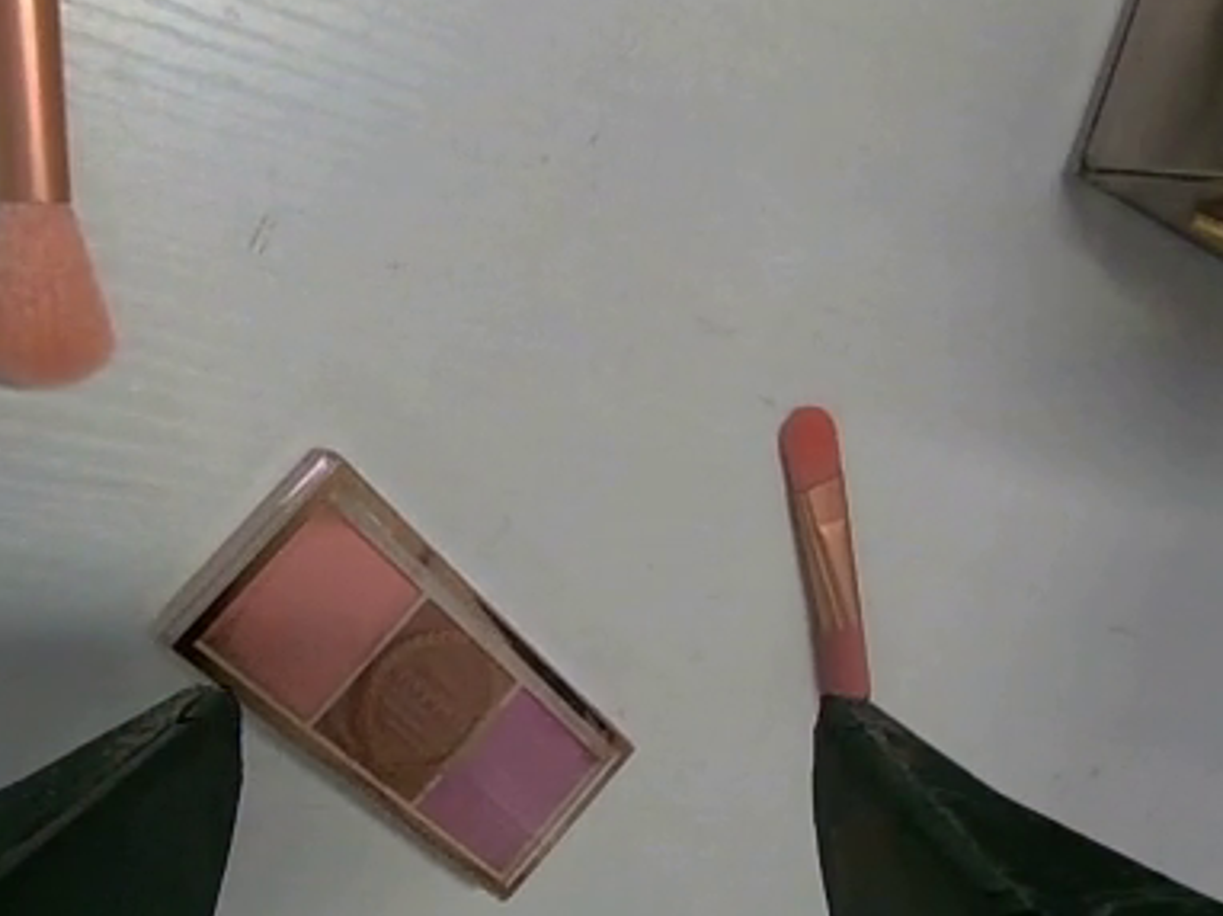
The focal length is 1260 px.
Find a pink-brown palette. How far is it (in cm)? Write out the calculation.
Location: (337, 626)
Edges: (326, 765), (479, 597)
Span in pixels = √((479 − 326)² + (765 − 597)²) = 227 px
Actual span ≈ 4.5 cm
Distance = focal length × actual span / span in pixels = 1260 × 4.5 / 227 = 25.0 cm
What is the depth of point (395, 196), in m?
0.23
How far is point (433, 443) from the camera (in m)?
0.25
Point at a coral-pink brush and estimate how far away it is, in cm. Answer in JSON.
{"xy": [36, 325], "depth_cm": 19.5}
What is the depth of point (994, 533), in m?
0.35
